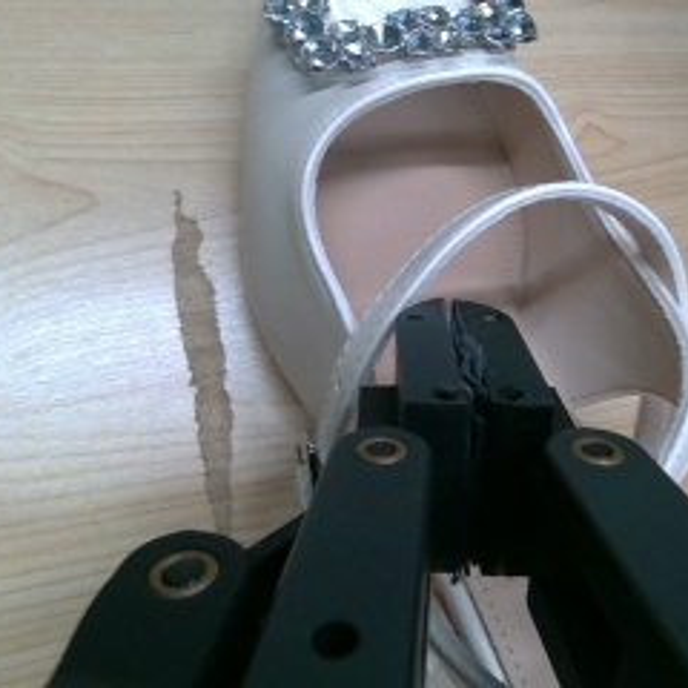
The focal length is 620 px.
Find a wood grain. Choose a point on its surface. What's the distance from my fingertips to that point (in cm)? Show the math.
Where the fingertips would meet: pixel (443, 355), depth ≈ 11.2 cm
Wood grain: pixel (202, 374), depth ≈ 15.0 cm
Forward = object depth − fingertip depth = 15.0 − 11.2 = 3.8 cm
Right of the fingertips ≈ -5.5 cm
Down from the fingertips ≈ 0.5 cm
Total distance = √(forward² + right² + down²) = √(3.8² + (-5.5)² + 0.5²) = 6.7 cm
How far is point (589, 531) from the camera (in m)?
0.064
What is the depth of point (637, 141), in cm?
19.9
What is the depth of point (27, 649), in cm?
13.1
